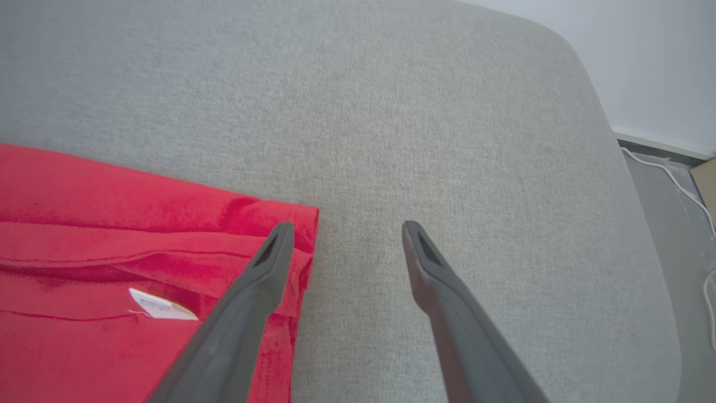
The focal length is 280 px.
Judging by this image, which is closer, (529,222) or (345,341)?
(345,341)

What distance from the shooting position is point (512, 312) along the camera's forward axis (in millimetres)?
196

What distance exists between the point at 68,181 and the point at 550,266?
1.096 feet

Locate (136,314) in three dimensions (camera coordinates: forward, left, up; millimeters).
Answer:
(151, 125, -65)

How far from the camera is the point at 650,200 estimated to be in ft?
2.291

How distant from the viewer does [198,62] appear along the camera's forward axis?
216 mm

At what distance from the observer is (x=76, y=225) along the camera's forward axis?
14.9 centimetres

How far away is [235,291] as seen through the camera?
7.3 cm

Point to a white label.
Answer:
(160,305)

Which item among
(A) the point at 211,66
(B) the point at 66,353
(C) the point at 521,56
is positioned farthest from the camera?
(C) the point at 521,56

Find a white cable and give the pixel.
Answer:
[677, 185]

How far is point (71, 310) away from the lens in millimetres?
140

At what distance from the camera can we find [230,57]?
0.735 feet

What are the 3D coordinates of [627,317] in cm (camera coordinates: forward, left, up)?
(21.7, -22.5, -9.9)

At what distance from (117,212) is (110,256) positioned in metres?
0.029

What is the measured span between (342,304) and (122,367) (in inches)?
4.96

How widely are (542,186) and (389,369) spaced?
0.197 metres

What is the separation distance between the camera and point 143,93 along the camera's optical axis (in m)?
0.197
